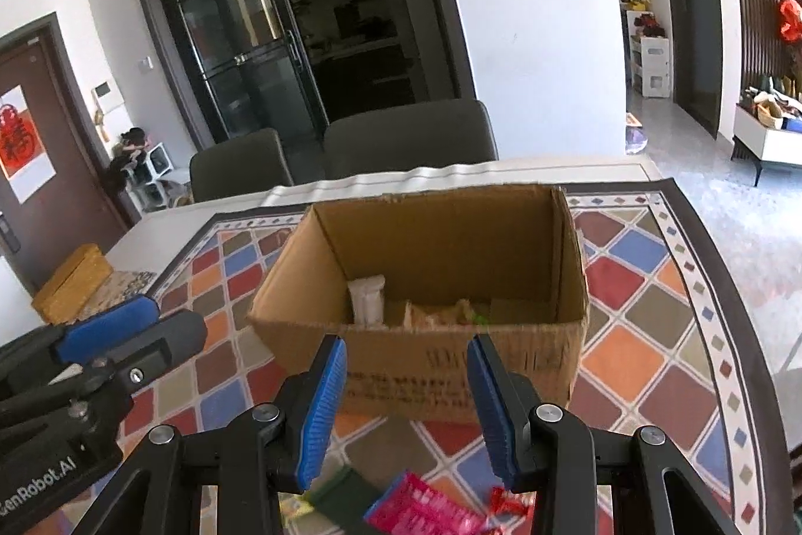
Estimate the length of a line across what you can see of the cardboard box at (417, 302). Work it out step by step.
Physical size: about 19.5 cm
Endpoints: (407, 194), (429, 419)
Apparent size = sqrt((429 - 407)^2 + (419 - 194)^2) = 226 px
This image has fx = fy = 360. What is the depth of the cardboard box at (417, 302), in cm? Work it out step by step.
Distance = focal length * physical size / apparent size = 360 * 19.5 / 226 = 31.1 cm
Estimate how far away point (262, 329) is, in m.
0.24
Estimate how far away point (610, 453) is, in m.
0.07
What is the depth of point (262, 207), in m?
0.76
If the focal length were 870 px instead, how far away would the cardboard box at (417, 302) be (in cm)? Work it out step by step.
Distance = focal length * physical size / apparent size = 870 * 19.5 / 226 = 75.1 cm
